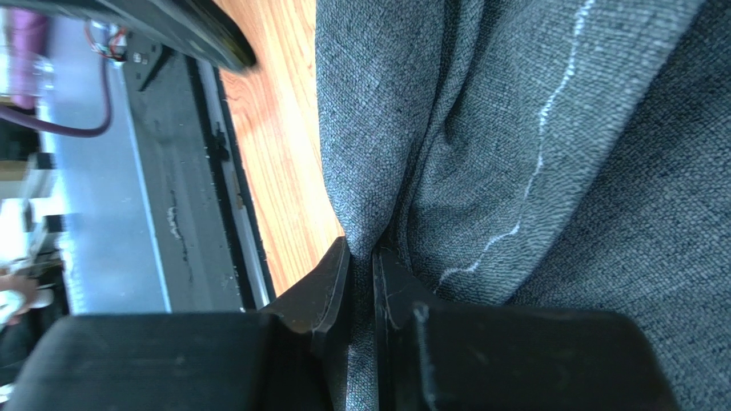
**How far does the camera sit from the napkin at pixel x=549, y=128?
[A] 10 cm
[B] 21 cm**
A

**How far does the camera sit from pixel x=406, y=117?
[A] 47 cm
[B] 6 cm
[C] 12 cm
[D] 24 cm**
C

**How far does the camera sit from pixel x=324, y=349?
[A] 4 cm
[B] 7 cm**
B

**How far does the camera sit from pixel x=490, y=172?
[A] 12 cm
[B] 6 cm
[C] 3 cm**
A

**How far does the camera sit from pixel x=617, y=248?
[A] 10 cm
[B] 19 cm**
A

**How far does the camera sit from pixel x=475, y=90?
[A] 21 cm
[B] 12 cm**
B

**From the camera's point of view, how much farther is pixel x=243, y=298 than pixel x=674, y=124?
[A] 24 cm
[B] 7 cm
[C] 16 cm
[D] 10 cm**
C

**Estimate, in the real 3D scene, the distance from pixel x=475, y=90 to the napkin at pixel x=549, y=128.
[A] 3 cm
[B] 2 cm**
A

